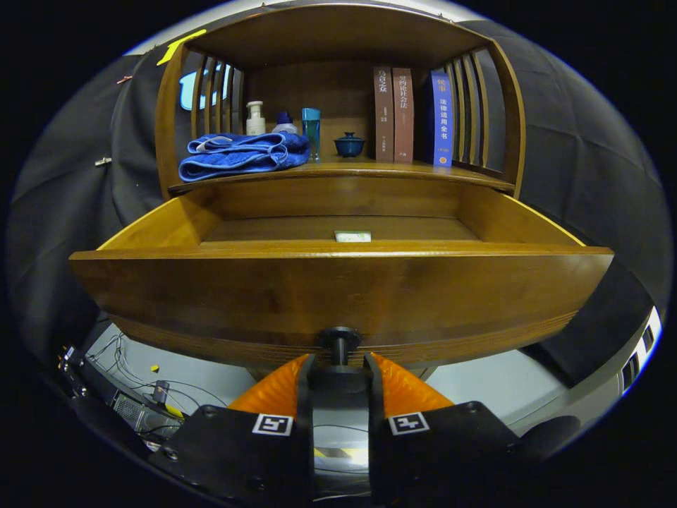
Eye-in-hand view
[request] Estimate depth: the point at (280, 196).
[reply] It's roughly 403 millimetres from the lens.
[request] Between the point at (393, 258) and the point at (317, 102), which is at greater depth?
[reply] Probably the point at (317, 102).
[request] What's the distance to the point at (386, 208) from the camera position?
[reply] Around 413 millimetres.
